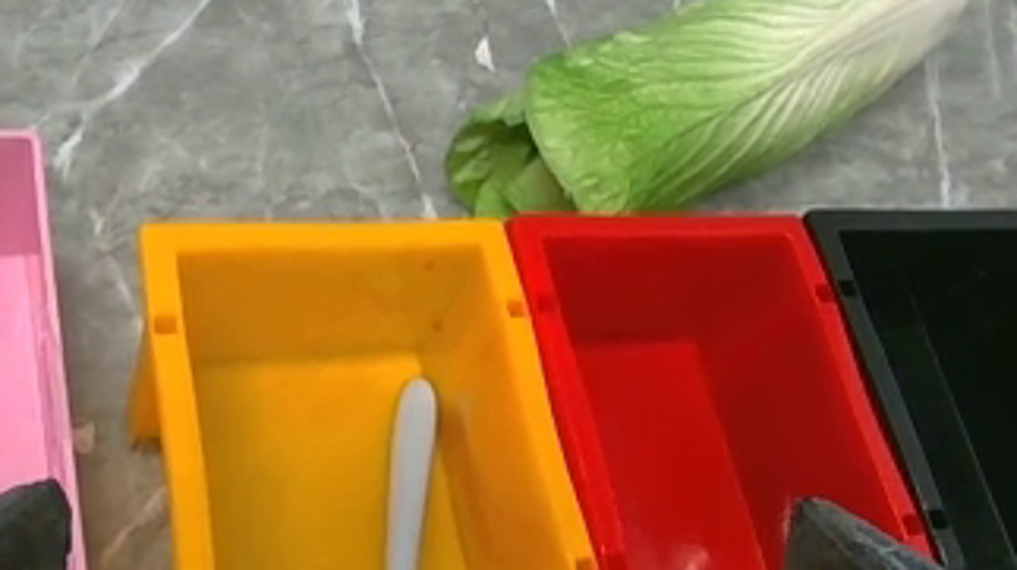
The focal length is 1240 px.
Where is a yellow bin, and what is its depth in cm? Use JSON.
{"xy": [291, 329], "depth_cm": 42.6}
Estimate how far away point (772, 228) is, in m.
0.449
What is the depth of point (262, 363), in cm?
44.0
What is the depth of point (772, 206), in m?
0.565
